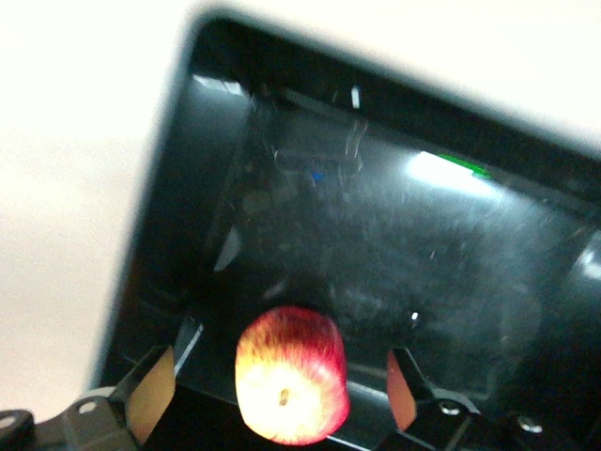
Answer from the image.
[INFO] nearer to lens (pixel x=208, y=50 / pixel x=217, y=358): pixel x=208, y=50
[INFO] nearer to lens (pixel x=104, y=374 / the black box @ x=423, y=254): pixel x=104, y=374
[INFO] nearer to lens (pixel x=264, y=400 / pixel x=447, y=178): pixel x=264, y=400
